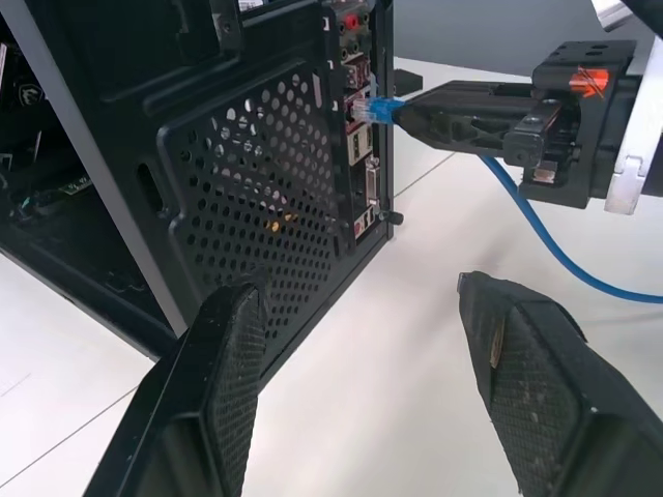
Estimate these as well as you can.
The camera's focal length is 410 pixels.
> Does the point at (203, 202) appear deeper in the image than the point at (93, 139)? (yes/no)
yes
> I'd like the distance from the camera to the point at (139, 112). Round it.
Somewhere near 14 centimeters.
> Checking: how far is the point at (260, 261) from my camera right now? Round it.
Roughly 21 centimeters.
